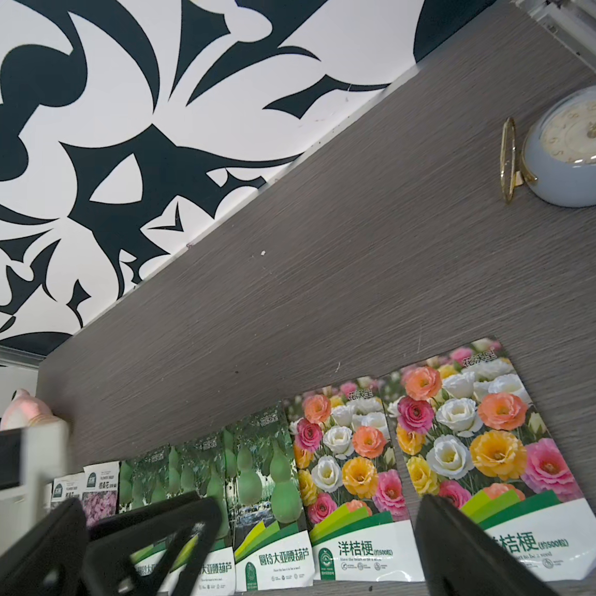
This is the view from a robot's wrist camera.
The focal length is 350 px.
Prompt: Need to align with the pale blue clock at (592, 146): what's my horizontal and vertical correction?
(A) left by 26 cm, then up by 8 cm (B) right by 26 cm, then up by 8 cm (C) right by 26 cm, then down by 8 cm (D) left by 26 cm, then down by 8 cm
Response: B

Prompt: would 50 cm of forward travel leave the gripper short of the pale blue clock at (592, 146)
(A) No (B) Yes
Response: A

